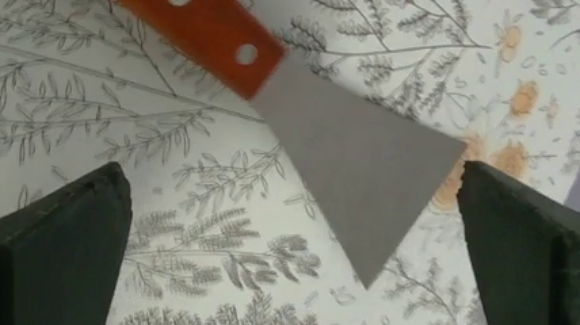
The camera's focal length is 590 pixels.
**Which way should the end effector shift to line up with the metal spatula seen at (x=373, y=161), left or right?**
right

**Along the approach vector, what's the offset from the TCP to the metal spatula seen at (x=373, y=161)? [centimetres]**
6.1 cm

